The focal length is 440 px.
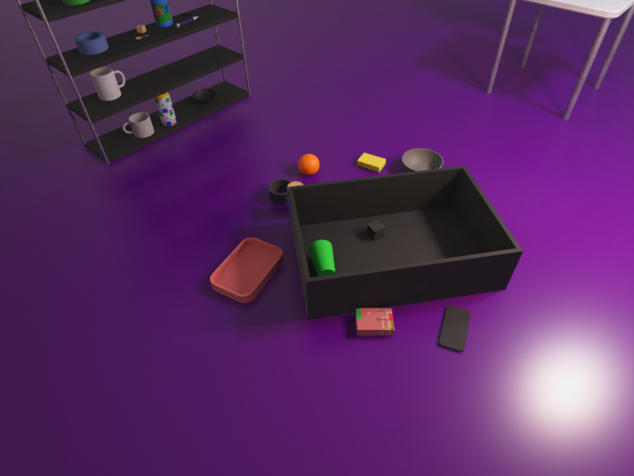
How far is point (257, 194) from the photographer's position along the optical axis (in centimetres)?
165.7

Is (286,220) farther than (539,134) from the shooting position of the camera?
No

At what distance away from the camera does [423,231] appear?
1496 millimetres

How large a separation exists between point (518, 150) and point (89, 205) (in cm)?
171.6

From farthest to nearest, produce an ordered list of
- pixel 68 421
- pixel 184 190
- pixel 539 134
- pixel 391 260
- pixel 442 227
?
pixel 539 134, pixel 184 190, pixel 442 227, pixel 391 260, pixel 68 421

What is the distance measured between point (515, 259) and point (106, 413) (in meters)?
1.141

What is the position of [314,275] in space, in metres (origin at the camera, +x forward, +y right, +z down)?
(1.368, -0.009, 0.117)

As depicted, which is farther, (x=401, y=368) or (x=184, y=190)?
(x=184, y=190)

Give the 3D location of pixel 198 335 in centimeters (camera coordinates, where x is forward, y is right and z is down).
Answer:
(122.8, -33.2, 27.4)

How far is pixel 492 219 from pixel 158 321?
1027 millimetres

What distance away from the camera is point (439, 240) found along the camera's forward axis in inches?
57.58

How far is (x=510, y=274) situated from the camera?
126.7 cm

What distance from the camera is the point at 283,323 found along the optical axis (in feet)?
4.105

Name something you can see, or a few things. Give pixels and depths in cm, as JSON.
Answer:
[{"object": "cube", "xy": [376, 230], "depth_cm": 144.3}, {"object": "box", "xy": [374, 321], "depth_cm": 121.2}, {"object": "tray", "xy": [246, 270], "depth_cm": 139.1}, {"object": "bowl", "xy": [422, 159], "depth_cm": 176.1}]

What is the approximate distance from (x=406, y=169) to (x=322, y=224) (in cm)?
42.1

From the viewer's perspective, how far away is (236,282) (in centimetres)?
135.7

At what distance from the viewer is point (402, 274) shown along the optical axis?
46.46 inches

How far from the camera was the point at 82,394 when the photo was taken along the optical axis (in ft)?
3.655
